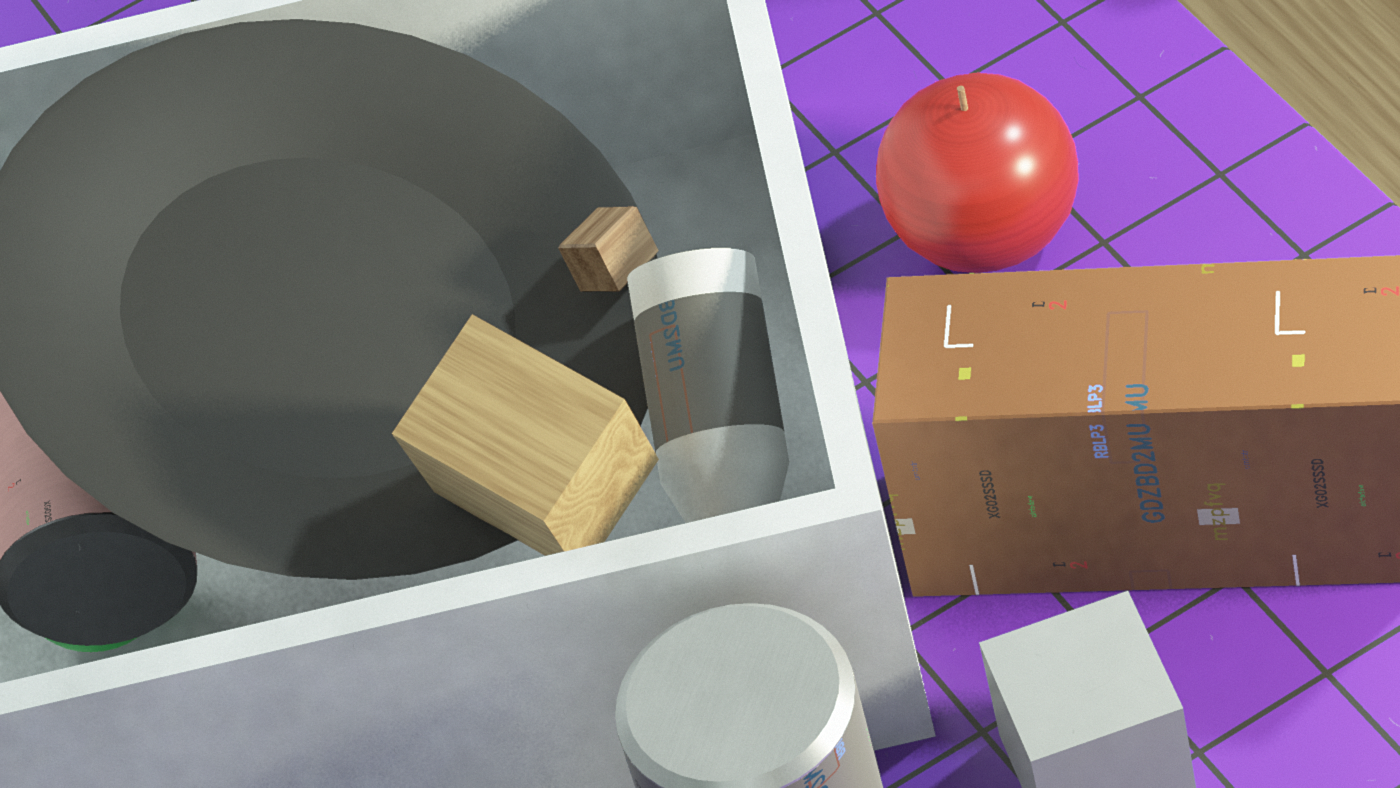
Question: I'm about to grab the bottle. How wide is it? Report lengths in m.
Answer: roughly 0.04 m

Question: I'm about to grab the block at (607, 249). How wide is it? Report lengths in m.
Answer: roughly 0.03 m

Question: Looking at this picture, how long is the bottle? Report lengths in m.
Answer: roughly 0.09 m

